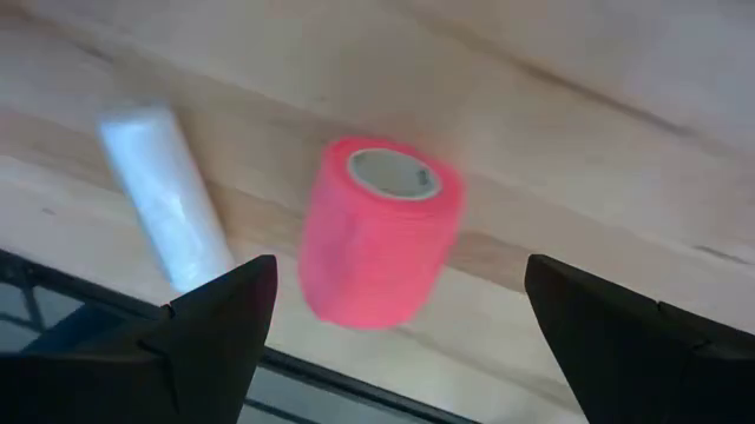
From the wrist camera view, is the pink roll at x=378, y=230 on the gripper's left side? Yes or no?
yes
Which vertical adjustment, up or down in the camera picture, aims the jaws straight at the pink roll at x=378, y=230?
up
